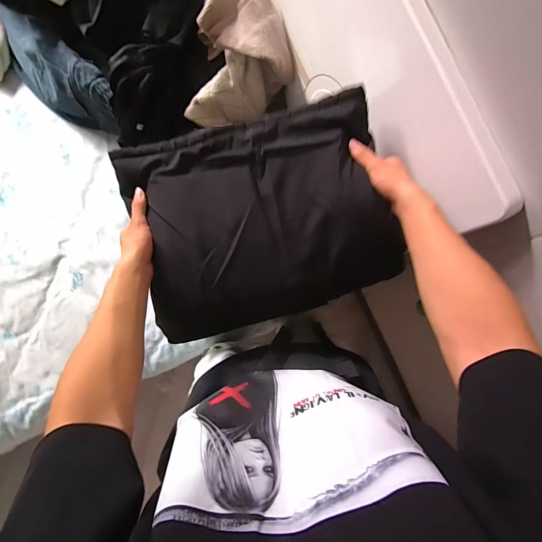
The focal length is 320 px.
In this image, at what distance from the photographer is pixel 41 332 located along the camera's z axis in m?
0.928

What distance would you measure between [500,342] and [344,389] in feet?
0.526

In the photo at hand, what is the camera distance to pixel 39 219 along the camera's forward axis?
933 millimetres

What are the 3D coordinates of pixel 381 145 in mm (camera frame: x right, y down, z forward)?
(202, -229, 577)

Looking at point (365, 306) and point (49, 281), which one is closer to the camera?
point (49, 281)

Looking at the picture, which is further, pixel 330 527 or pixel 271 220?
pixel 271 220

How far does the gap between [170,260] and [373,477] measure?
38.1 centimetres

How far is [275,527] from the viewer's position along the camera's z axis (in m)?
0.234

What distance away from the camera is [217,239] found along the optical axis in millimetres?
489

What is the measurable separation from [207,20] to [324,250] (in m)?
0.603

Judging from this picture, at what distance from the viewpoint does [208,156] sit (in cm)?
49.7

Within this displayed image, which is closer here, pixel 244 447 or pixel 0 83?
pixel 244 447

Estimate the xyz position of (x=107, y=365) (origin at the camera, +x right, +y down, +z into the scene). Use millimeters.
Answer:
(-190, 110, 366)

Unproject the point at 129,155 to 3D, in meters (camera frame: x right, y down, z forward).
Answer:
(-0.227, -0.185, 0.505)

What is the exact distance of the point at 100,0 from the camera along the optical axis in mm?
746

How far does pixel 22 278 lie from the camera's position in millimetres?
926

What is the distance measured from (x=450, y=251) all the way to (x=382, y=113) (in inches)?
13.42

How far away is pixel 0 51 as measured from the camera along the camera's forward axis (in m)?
0.910

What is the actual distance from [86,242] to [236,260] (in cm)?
67.1

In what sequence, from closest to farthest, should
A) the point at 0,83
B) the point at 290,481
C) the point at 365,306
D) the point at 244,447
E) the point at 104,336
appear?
1. the point at 290,481
2. the point at 244,447
3. the point at 104,336
4. the point at 0,83
5. the point at 365,306

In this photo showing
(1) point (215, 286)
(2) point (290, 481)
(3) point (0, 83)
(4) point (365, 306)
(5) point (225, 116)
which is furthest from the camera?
(4) point (365, 306)

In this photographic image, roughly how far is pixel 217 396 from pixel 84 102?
882 mm

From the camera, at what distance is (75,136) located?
945 mm
